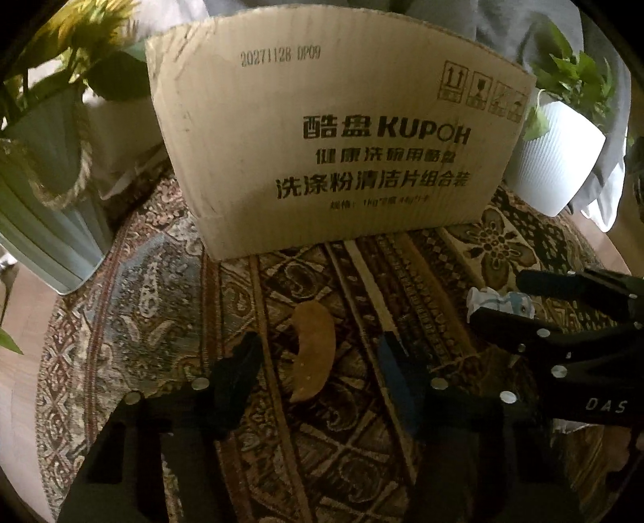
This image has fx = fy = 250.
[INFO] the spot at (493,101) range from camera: 0.093 metres
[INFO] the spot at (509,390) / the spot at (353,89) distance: 0.181 metres
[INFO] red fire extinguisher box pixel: not in view
